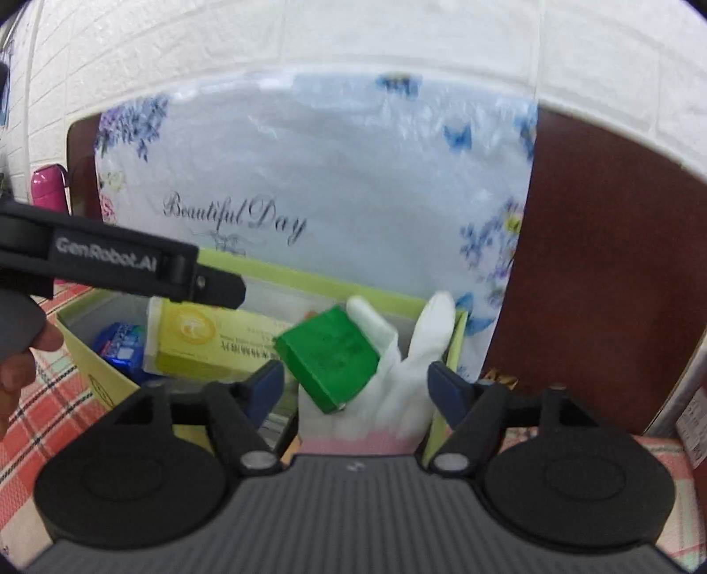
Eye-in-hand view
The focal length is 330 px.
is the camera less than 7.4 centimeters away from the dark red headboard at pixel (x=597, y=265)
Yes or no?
No.
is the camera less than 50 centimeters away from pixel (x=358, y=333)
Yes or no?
Yes.
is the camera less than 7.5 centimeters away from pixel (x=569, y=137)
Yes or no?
No.
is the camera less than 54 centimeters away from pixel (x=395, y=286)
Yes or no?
Yes.
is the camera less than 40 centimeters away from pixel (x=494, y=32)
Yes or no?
Yes.
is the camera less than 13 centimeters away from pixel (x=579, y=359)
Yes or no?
No.
